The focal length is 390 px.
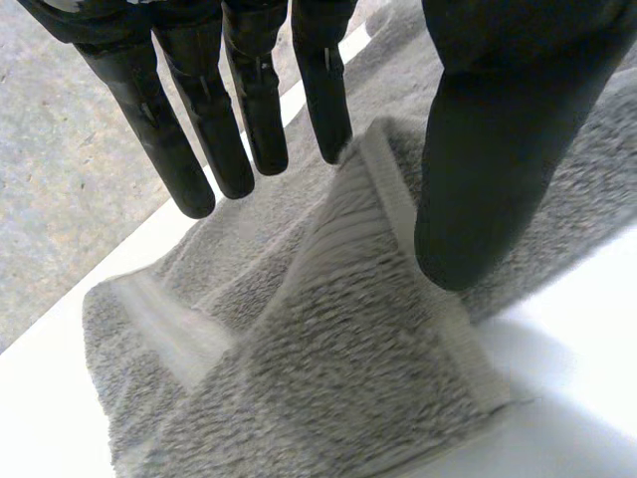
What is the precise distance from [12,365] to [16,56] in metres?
0.411

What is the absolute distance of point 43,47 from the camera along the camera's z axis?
1.755ft

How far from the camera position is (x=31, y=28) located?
1.724ft

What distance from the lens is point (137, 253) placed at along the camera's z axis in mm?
550

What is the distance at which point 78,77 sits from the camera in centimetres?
56.1

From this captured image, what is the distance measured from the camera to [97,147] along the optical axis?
58.9cm

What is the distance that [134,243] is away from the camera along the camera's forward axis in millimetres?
586

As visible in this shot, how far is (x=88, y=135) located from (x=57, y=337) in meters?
0.294

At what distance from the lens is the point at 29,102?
21.14 inches

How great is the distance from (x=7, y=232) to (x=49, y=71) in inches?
9.25

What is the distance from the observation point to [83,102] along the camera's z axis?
569mm

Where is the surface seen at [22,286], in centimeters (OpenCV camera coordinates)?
(-43.5, 6.5, 56.7)

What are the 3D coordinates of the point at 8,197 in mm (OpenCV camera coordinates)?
(-435, -63, 542)

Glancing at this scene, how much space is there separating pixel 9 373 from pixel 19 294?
13.1 centimetres

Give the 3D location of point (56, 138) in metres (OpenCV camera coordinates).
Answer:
(-0.380, -0.149, 0.559)

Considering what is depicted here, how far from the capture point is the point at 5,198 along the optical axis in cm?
54.1

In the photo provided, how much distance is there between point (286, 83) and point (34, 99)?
39.7cm

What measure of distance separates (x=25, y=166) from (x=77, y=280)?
179 mm
